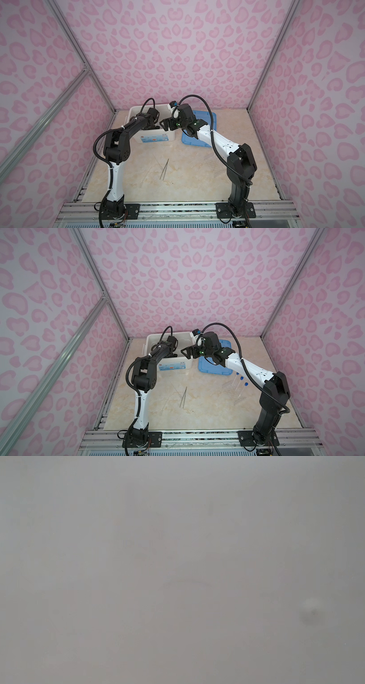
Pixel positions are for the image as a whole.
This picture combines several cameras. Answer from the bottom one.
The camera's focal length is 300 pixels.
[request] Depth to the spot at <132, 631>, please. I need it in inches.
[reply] 3.8 in
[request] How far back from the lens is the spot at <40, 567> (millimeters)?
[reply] 91 mm
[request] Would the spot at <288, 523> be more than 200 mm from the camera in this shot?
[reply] nope
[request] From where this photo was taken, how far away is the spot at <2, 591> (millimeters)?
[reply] 89 mm
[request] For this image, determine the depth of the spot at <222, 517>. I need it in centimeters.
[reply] 9.8 cm
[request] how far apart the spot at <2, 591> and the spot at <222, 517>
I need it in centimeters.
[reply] 7.2 cm
